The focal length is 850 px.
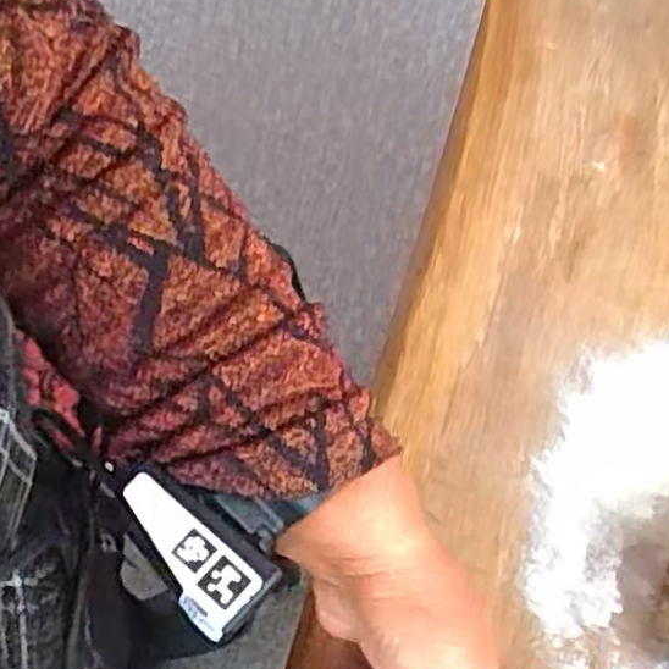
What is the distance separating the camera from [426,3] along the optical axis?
5.434 ft

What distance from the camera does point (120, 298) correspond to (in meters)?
0.317

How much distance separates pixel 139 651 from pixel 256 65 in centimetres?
108.3

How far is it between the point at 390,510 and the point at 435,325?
22.2cm

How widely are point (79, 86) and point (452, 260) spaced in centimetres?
29.6

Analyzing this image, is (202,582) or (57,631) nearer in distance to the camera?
(202,582)

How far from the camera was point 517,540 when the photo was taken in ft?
1.554

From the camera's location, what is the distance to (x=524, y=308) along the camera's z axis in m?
0.537

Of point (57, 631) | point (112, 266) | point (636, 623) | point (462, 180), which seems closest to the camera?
point (112, 266)

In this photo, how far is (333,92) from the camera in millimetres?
1589

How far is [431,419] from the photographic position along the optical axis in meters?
0.507

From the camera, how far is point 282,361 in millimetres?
322

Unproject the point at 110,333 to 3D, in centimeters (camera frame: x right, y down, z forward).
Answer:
(-8.0, 0.1, 32.2)

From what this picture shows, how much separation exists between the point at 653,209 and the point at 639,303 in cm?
7.2

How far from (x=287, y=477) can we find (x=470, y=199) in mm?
318

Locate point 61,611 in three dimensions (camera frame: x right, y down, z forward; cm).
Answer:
(-11.9, 12.4, 38.2)

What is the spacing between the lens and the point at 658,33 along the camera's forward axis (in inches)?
24.68

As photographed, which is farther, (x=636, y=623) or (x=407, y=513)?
(x=636, y=623)

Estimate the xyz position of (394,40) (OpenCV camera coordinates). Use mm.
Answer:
(121, -542, 1658)

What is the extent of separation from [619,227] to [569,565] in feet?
0.749

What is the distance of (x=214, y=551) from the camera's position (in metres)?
0.317

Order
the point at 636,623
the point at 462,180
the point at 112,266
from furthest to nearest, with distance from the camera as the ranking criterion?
the point at 462,180
the point at 636,623
the point at 112,266

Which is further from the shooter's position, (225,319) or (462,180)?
(462,180)
